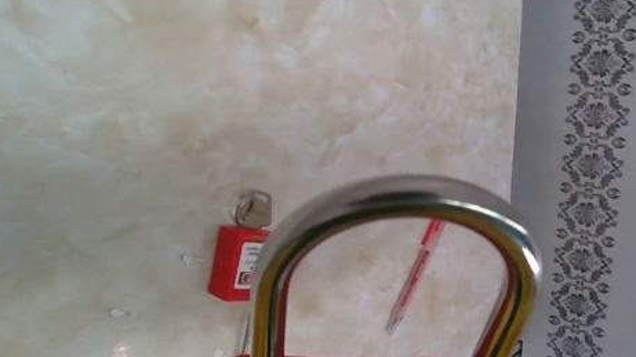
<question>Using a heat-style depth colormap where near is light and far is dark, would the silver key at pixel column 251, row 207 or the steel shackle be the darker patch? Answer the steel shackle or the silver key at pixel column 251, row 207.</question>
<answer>the silver key</answer>
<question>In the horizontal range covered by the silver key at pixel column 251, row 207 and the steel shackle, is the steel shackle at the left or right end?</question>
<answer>right</answer>
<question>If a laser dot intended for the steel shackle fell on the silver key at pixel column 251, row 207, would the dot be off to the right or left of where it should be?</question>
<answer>left</answer>
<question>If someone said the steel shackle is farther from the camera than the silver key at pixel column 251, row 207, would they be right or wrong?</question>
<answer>wrong</answer>
